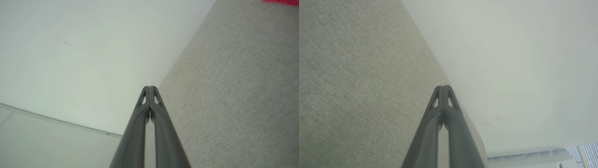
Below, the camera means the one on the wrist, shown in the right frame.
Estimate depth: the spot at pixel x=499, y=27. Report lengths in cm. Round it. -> approximately 56cm
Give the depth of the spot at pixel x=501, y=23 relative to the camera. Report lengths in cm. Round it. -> approximately 56cm
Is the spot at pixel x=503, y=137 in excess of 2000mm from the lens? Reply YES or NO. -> NO
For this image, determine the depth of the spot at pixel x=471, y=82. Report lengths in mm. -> approximately 760mm
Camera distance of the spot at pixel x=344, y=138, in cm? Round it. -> approximately 14cm
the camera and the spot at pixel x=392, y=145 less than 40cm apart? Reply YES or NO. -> YES
